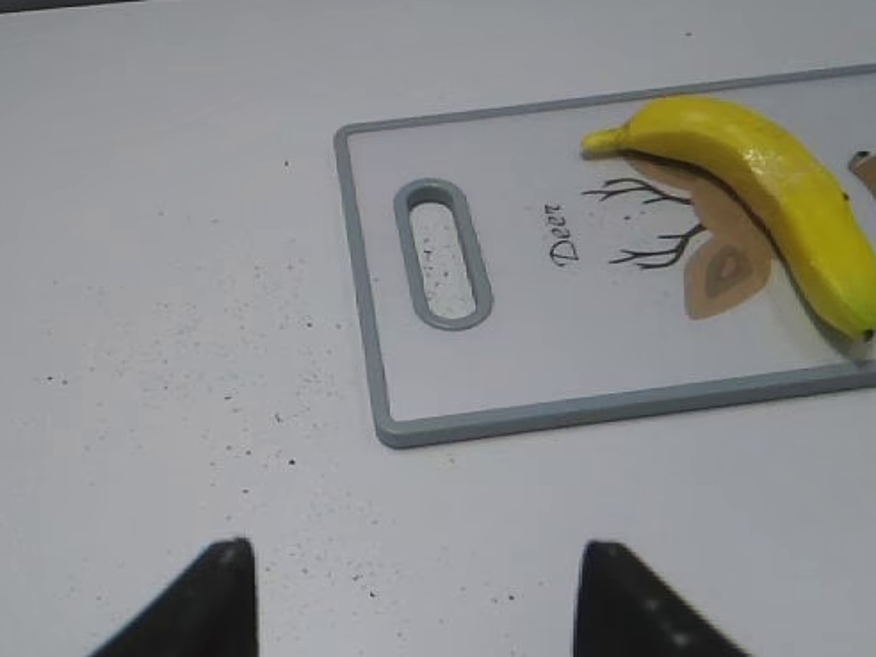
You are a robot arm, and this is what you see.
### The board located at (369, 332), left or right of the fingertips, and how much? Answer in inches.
0.8 in to the left.

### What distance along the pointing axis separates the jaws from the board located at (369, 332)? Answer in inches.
About 12.2 in.

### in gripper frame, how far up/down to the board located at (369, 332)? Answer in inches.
2.3 in down.

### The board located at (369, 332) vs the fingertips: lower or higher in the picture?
Higher.

